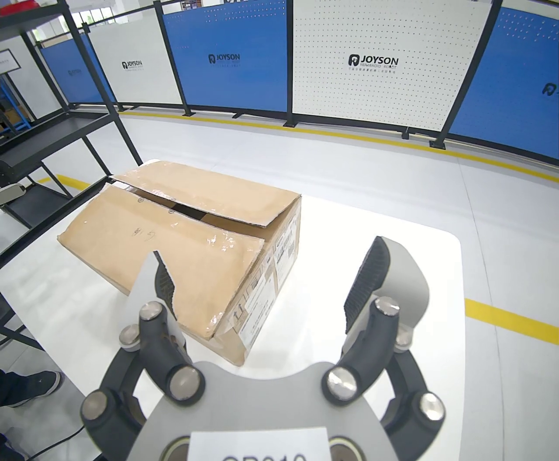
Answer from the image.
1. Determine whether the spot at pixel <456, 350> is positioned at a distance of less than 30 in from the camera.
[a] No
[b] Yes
[b] Yes
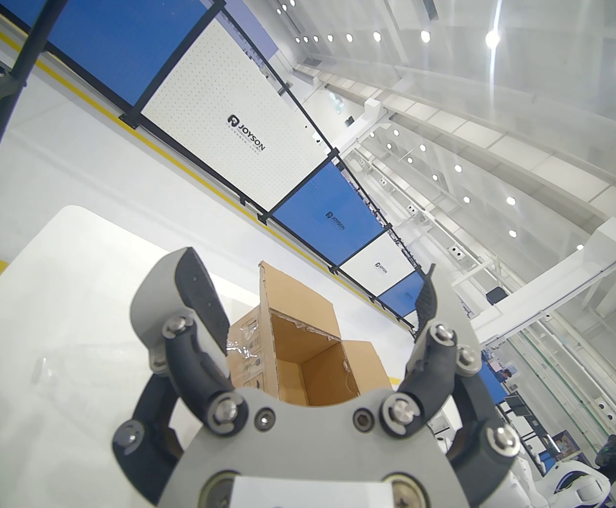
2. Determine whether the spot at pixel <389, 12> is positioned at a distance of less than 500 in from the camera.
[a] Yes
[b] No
[a] Yes
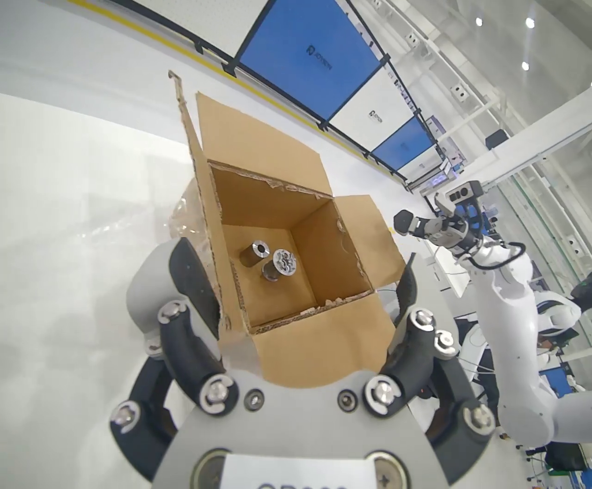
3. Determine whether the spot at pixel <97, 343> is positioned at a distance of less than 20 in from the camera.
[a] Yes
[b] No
[a] Yes
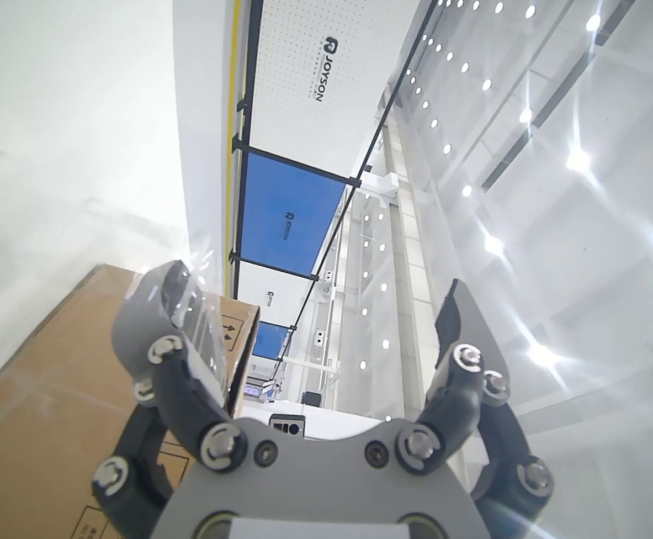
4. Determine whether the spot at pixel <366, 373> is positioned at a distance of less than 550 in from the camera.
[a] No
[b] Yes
[b] Yes
